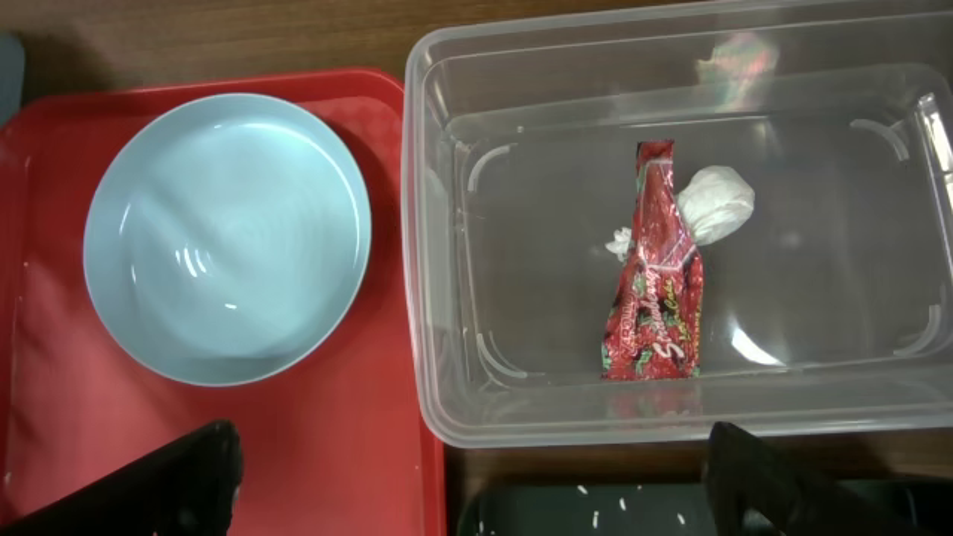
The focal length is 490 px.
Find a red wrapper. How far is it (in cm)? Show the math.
Location: (649, 343)
Edges: (649, 378), (660, 142)
Apparent span = sqrt((660 - 649)^2 + (378 - 142)^2) = 236 px
Actual span: about 13.2 cm
Distance = focal length * actual span / apparent span = 490 * 13.2 / 236 = 27.4 cm
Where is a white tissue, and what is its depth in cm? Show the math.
Location: (716, 198)
Edges: (683, 220), (746, 184)
Apparent span = sqrt((746 - 683)^2 + (220 - 184)^2) = 73 px
Actual span: about 4.2 cm
Distance = focal length * actual span / apparent span = 490 * 4.2 / 73 = 28.2 cm
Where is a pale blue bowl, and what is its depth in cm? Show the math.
Location: (227, 244)
Edges: (227, 94), (227, 384)
Apparent span = 384 - 94 = 290 px
Actual span: about 18.4 cm
Distance = focal length * actual span / apparent span = 490 * 18.4 / 290 = 31.1 cm
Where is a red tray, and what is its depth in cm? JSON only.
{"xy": [338, 444], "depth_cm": 29.4}
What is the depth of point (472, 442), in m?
0.194
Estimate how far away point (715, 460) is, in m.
0.091
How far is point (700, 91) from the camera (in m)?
0.297
